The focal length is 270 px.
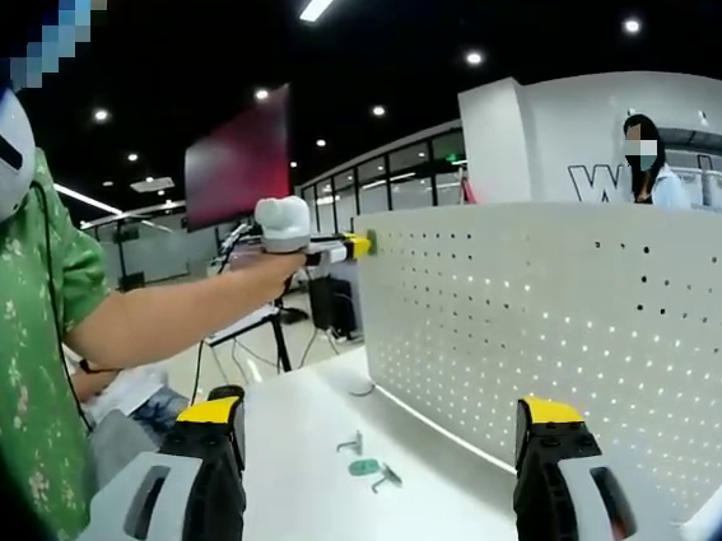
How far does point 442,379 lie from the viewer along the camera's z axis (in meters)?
0.377

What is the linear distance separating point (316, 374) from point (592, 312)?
0.607 meters

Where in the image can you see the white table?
[299, 511]

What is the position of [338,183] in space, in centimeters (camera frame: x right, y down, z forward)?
(-51.9, -190.4, 570.4)

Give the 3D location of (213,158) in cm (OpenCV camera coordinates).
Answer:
(-51.2, -38.5, 76.8)

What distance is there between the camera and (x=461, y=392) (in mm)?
346

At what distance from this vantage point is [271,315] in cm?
79.6

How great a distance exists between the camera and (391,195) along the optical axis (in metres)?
4.696

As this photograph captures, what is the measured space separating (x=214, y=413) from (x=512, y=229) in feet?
0.956

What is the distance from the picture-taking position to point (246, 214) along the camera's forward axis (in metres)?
0.727

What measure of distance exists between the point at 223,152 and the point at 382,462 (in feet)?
3.039

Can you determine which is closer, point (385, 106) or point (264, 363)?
point (264, 363)

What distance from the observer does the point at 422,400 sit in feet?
1.409

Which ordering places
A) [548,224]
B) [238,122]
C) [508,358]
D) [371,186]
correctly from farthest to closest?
[371,186], [238,122], [508,358], [548,224]

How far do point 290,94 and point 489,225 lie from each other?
0.629m

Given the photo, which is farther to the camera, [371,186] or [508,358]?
[371,186]

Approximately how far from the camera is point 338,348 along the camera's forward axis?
2.496 metres

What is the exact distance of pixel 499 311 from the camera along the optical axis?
0.279 metres
